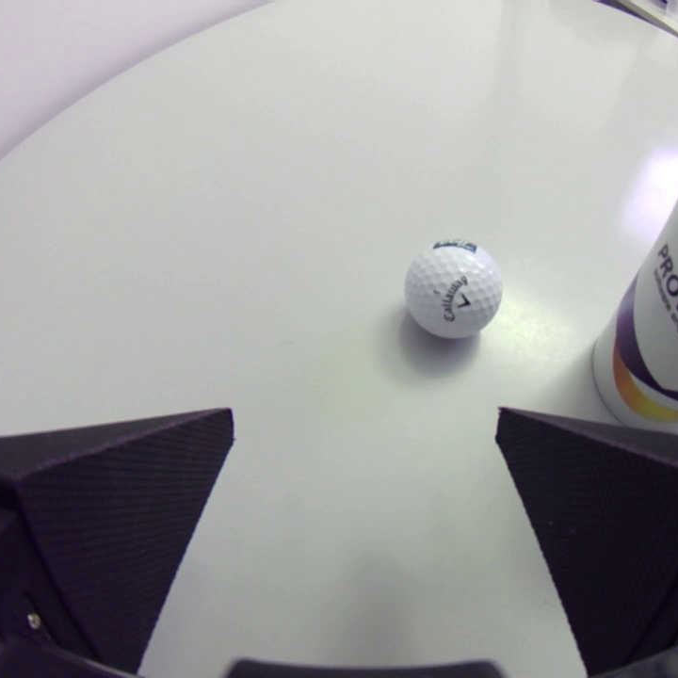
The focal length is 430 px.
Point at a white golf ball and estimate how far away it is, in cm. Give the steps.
Pixel: (453, 279)
Edges: (453, 240), (453, 338)
Size in pixels = 338 - 240 = 98 px
Real size: about 4.1 cm
Distance = focal length * real size / size in pixels = 430 * 4.1 / 98 = 18.0 cm
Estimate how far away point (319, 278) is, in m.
0.218
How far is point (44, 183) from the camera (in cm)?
28.1
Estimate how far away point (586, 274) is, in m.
0.218
